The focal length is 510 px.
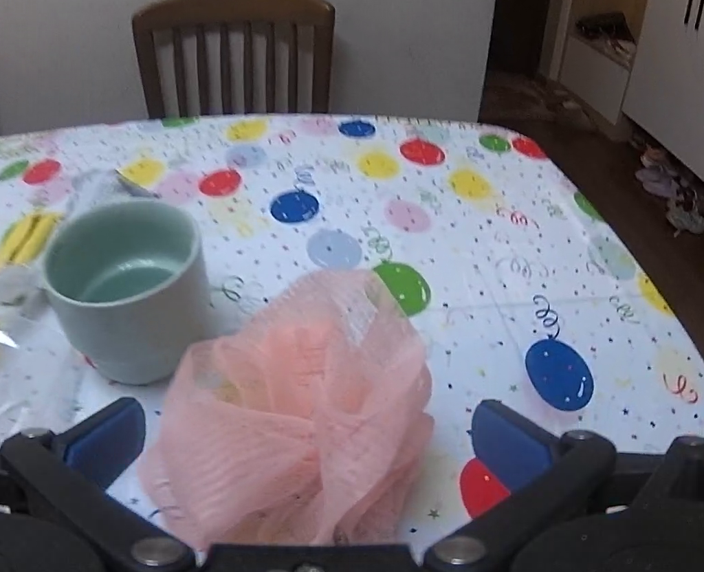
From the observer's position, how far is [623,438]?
0.262 m

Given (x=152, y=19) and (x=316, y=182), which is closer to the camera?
(x=316, y=182)

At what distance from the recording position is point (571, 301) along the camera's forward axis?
34.7cm

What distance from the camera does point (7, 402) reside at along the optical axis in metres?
0.243

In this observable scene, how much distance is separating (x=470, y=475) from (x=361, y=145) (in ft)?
1.130

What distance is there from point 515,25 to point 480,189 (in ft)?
9.079

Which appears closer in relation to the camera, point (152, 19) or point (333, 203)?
point (333, 203)

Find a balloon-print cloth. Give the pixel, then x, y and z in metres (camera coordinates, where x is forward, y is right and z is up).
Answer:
(496, 241), at (0.392, 0.113, 0.035)

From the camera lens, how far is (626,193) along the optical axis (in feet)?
6.471

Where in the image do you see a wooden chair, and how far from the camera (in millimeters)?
(234,56), 1097 millimeters

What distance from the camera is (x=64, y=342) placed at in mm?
287

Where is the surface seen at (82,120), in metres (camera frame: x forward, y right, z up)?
(1.128, -0.680, 0.424)

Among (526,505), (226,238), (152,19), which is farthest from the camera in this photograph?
(152,19)

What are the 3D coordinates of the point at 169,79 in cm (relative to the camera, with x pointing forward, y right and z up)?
(109.5, -42.7, 49.3)

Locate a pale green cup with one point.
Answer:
(128,282)

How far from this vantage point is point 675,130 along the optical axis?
190.7 centimetres

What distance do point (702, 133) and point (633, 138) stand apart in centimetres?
56.7

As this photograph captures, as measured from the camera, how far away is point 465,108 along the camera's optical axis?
130.2 cm

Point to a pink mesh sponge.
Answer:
(303, 406)

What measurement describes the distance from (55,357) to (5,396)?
0.140ft

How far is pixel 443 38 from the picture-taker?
1.158 meters
